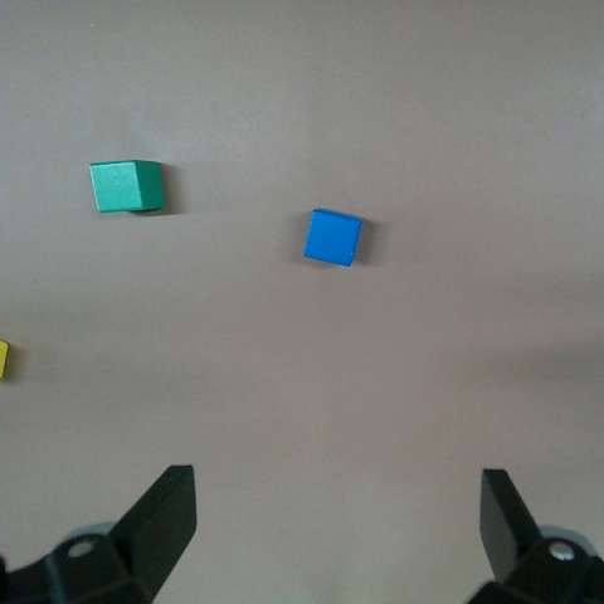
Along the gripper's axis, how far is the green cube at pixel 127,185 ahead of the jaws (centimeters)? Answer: 35.2 centimeters
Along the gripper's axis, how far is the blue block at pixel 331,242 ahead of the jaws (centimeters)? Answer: 34.5 centimeters
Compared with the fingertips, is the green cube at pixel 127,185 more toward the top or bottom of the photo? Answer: top
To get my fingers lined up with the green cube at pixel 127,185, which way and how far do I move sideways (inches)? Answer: left by 9.4 inches
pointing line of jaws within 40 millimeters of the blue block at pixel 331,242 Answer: no
